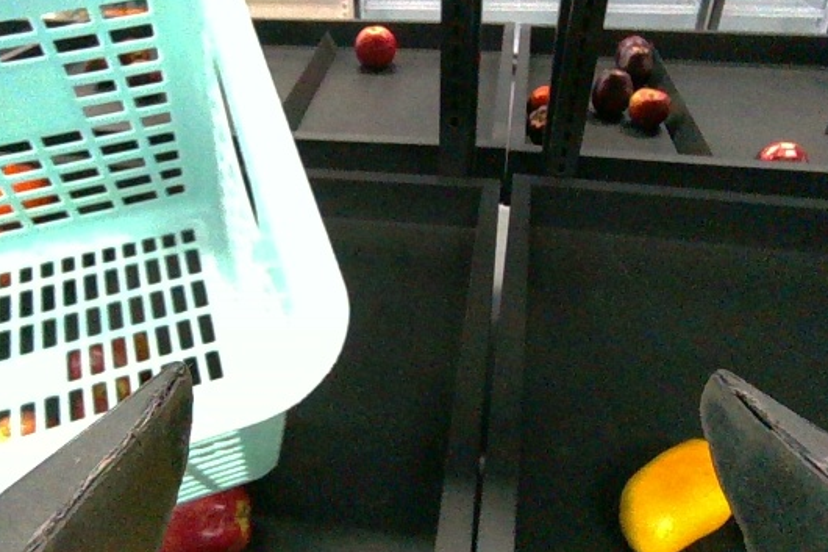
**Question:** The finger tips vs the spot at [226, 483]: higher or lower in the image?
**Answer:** Higher.

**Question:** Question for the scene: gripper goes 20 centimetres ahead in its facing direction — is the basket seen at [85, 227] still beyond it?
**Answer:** Yes.

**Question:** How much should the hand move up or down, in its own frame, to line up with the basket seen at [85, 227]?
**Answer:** Down 13.6 centimetres.

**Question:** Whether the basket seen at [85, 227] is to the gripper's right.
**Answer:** No.

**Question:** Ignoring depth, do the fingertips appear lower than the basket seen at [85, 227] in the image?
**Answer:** Yes.

